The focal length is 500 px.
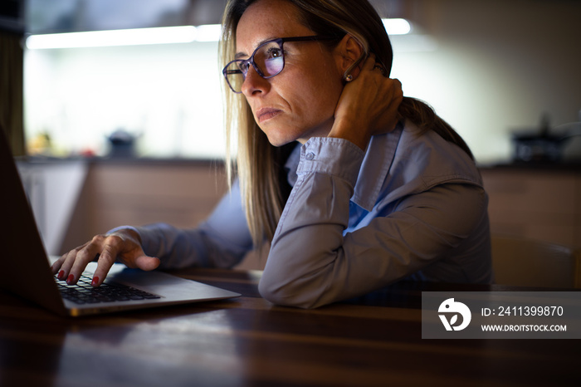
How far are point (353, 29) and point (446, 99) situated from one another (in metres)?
2.64

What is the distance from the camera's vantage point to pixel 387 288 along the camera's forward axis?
2.70 feet

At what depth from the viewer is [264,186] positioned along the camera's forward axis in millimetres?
1219

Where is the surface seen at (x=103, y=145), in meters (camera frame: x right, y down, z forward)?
(-1.51, -0.39, 4.07)

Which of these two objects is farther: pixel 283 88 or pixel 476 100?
pixel 476 100

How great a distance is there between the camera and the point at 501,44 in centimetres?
331

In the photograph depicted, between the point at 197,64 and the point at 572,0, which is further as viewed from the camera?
the point at 197,64

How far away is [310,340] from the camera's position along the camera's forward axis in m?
0.54

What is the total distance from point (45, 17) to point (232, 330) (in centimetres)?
371

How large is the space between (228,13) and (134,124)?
300 cm

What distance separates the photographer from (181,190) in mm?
3100

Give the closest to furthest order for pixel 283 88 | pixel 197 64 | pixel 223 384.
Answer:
pixel 223 384 < pixel 283 88 < pixel 197 64

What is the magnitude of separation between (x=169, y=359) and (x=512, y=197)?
2.48 metres

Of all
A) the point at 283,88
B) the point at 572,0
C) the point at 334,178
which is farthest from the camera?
the point at 572,0

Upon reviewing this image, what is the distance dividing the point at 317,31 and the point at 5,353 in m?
0.79

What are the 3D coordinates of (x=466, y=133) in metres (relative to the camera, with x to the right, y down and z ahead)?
(1.21, -0.41, 3.45)

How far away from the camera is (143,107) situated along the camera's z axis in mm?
3953

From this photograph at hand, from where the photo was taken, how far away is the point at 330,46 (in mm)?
1029

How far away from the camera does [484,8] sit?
130 inches

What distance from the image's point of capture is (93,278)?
0.74 metres

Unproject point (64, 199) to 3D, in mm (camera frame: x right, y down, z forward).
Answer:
(-1424, 39, 3170)

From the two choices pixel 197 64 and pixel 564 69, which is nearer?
pixel 564 69

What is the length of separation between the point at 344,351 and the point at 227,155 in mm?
866
